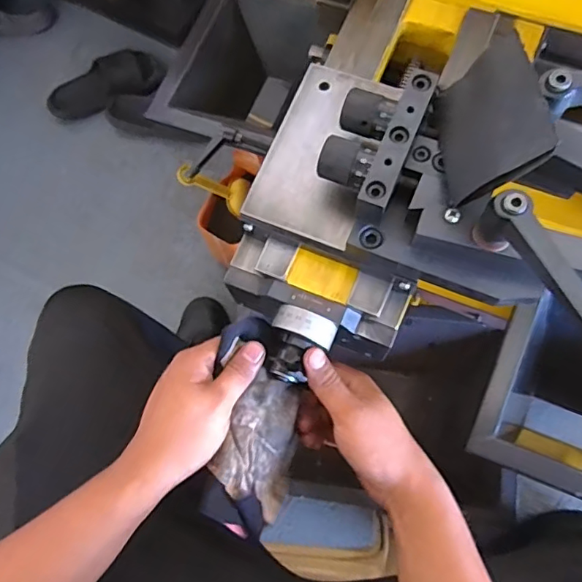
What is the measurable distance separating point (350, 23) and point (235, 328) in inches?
12.25

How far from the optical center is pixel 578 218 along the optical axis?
27.44 inches

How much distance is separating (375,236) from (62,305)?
13.08 inches

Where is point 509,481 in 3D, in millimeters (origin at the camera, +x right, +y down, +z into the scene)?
(347, 306, 830)

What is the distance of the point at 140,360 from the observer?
19.96 inches

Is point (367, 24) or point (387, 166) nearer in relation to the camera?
point (387, 166)

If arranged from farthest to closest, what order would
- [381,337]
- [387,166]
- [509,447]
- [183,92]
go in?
1. [183,92]
2. [509,447]
3. [381,337]
4. [387,166]

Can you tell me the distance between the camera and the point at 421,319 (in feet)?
3.03

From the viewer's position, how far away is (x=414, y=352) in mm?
953

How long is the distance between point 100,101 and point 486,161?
3.542ft

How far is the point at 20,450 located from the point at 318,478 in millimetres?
532

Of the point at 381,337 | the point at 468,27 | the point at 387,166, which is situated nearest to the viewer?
the point at 387,166

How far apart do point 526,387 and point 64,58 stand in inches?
49.47

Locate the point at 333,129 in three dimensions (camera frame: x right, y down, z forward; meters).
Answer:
(0.034, -0.130, 0.431)

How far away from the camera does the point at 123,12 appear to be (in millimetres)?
1305

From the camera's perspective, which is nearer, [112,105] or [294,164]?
[294,164]

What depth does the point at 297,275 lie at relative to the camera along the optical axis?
0.42 m

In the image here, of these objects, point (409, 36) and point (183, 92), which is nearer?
point (409, 36)

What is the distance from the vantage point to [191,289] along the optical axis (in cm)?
108.2

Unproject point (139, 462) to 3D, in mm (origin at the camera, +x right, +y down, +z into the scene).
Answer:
(-108, 122, 363)

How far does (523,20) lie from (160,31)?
3.490 feet

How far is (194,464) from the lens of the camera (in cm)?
37.2

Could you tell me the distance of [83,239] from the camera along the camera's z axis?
1.10 m
